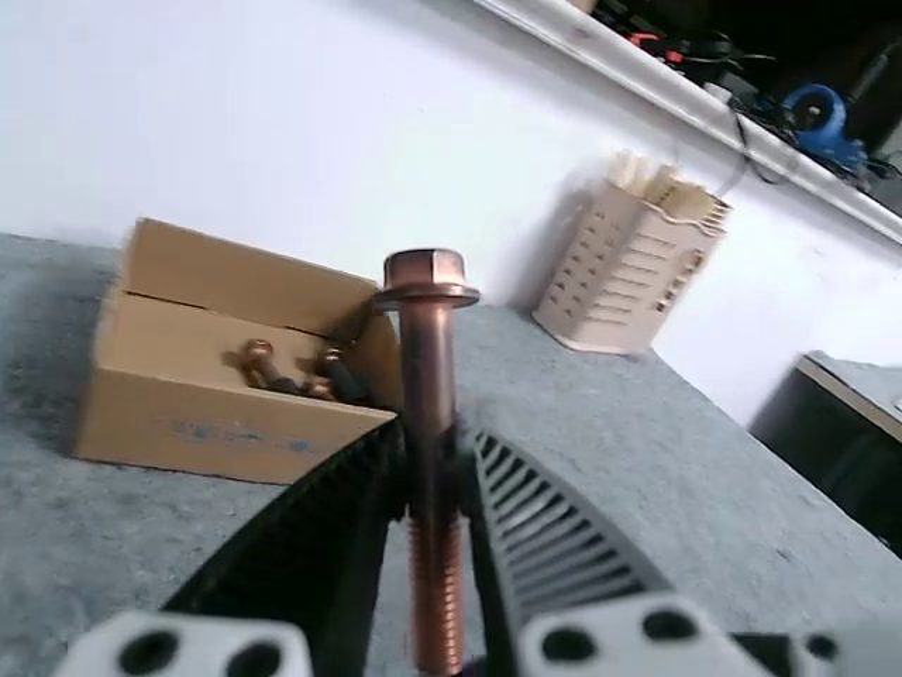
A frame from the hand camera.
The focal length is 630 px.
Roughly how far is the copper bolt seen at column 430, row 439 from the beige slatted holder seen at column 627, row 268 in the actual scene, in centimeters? Roughly 53.3 centimeters.
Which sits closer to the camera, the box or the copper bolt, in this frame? It looks like the copper bolt is nearer.
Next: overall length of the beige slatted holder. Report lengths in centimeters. About 20.3 centimeters.
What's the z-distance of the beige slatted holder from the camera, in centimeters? That's 61.3 centimeters.
